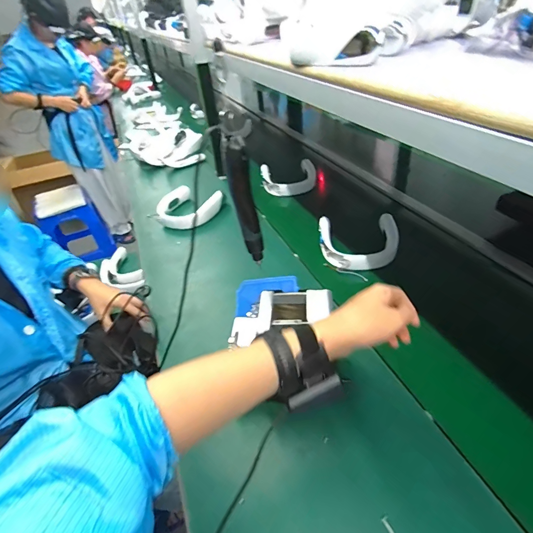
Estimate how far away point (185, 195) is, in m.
1.131
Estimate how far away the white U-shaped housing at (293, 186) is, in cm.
131.4
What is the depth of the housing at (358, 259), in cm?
93.3
